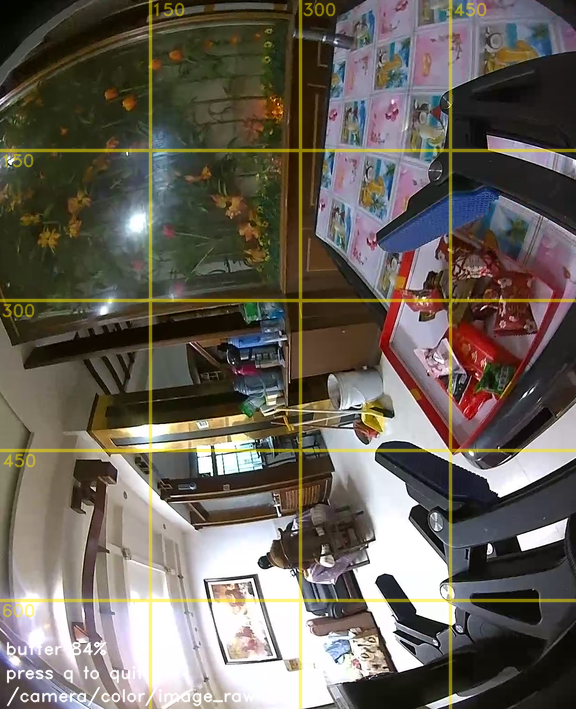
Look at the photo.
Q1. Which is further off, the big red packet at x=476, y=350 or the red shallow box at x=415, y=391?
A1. the red shallow box

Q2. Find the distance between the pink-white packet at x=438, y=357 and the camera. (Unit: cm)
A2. 30.3 cm

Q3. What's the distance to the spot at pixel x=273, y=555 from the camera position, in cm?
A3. 246.3 cm

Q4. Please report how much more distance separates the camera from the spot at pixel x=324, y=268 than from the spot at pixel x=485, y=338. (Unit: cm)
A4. 137.4 cm

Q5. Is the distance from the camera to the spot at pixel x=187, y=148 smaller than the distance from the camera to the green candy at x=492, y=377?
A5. nope

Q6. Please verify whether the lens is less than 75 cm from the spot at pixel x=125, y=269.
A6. nope

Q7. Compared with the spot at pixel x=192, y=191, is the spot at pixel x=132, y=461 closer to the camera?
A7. nope

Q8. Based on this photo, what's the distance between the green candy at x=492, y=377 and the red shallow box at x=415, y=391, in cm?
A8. 17.3 cm

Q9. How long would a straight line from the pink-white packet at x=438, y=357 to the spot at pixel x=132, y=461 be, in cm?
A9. 338.4 cm

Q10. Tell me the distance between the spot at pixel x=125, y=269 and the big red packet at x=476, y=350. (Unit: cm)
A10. 173.4 cm

